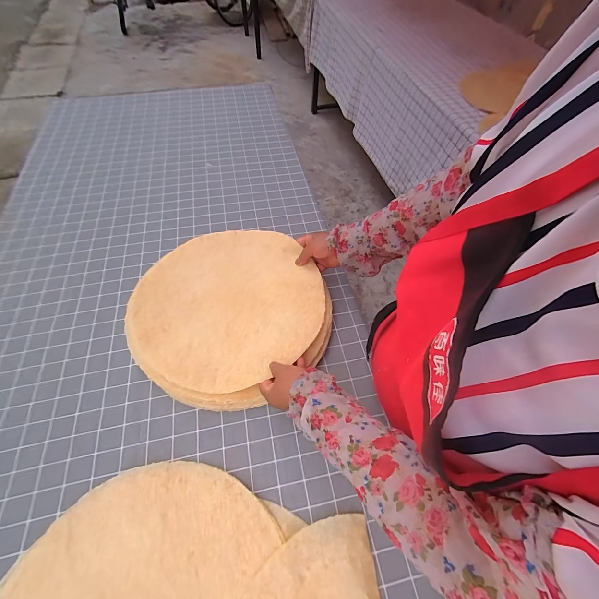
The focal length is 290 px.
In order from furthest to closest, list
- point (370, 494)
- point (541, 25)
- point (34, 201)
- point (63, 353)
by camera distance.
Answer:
point (541, 25)
point (34, 201)
point (63, 353)
point (370, 494)

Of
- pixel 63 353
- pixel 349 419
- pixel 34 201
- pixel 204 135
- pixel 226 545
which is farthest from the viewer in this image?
pixel 204 135

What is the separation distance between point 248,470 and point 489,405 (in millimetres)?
384

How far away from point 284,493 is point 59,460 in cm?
35.9

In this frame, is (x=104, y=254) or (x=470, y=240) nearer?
(x=470, y=240)

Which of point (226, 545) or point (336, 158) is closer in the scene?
point (226, 545)

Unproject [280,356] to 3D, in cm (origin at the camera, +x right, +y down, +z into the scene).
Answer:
(-3.3, 9.9, 50.6)

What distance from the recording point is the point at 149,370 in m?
0.502

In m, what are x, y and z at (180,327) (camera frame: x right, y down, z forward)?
(-0.223, 0.052, 0.546)

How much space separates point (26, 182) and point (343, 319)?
37.54 inches

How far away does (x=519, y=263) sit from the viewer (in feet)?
0.617

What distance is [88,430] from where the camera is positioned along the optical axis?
1.589 ft

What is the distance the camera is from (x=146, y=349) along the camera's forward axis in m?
0.515

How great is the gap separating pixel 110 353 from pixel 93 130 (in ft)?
2.719

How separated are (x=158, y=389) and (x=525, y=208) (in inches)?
22.09

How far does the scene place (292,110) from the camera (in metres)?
2.400

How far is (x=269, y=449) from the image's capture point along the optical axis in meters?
0.475

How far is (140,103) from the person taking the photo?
40.86 inches

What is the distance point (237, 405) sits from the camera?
1.606 ft

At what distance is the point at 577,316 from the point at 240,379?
0.432m

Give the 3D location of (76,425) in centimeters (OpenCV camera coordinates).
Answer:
(-37.4, 21.0, 48.9)

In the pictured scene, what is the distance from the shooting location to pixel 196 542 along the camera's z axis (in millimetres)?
399
